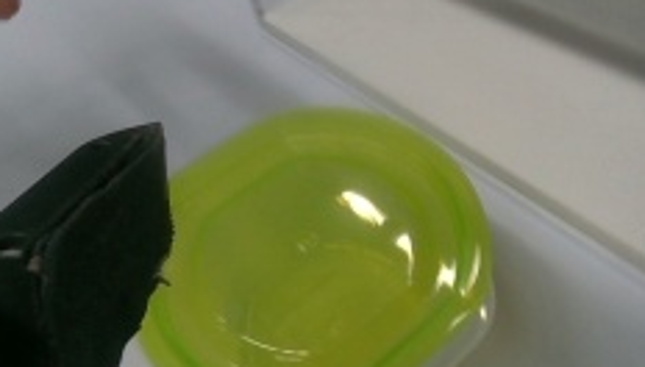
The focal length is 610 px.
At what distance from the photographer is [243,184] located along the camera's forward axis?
0.200m

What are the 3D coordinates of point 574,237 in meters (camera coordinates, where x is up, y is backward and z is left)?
(-0.021, -0.230, -0.097)

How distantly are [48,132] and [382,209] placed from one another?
0.223 metres

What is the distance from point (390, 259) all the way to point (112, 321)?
0.356ft

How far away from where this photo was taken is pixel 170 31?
0.372 metres

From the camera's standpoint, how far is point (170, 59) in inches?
13.92

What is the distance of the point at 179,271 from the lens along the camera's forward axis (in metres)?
0.184

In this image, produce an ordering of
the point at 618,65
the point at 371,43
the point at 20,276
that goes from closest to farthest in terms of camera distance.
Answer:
the point at 20,276, the point at 618,65, the point at 371,43

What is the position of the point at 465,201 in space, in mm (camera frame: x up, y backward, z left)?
(-5, -176, -42)

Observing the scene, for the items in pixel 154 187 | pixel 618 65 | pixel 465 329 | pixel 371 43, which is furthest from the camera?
pixel 371 43

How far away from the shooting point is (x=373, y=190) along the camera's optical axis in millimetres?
191

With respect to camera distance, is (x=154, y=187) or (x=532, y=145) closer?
(x=154, y=187)

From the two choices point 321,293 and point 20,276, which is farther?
point 321,293

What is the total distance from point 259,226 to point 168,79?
7.12 inches

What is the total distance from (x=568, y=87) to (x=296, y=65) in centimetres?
14.3

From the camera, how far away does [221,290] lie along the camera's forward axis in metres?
0.179

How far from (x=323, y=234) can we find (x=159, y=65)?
0.684 ft

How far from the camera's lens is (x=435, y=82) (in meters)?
0.279

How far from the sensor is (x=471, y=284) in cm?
16.1

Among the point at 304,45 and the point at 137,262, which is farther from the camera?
the point at 304,45

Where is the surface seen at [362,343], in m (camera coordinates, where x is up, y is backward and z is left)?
(-0.041, -0.161, -0.011)

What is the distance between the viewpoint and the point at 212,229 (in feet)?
0.630
